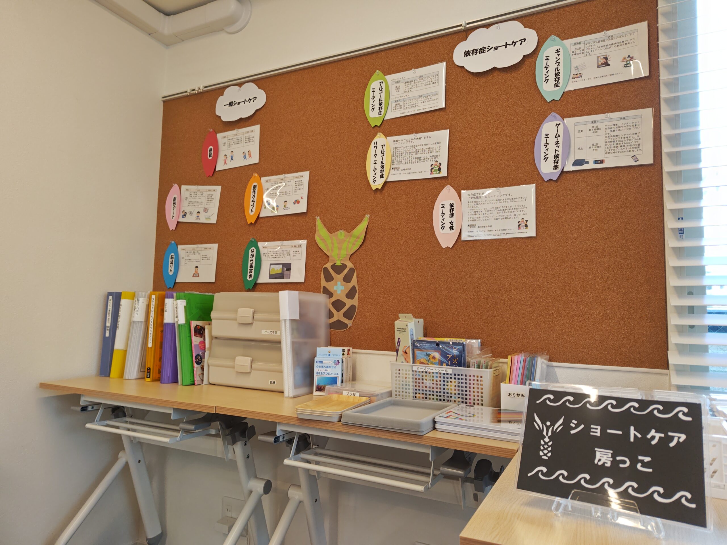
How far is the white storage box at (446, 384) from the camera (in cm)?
134.0
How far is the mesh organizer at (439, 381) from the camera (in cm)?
134.0
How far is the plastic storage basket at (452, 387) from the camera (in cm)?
134.0
